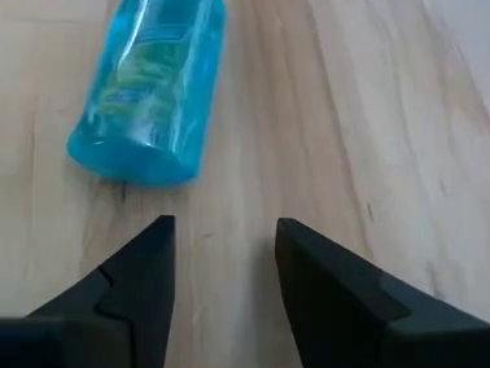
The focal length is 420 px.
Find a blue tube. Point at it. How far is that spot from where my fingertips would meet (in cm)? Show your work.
Where the fingertips would meet: at (227, 233), depth ≈ 10.9 cm
Blue tube: at (149, 87), depth ≈ 11.0 cm
Forward = object depth − fingertip depth = 11.0 − 10.9 = 0.1 cm
Right of the fingertips ≈ -2.0 cm
Down from the fingertips ≈ -3.8 cm
Distance = √(forward² + right² + down²) = √(0.1² + (-2.0)² + (-3.8)²) = 4.3 cm
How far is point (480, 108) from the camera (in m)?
0.144
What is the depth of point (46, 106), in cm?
13.0
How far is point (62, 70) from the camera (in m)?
0.138
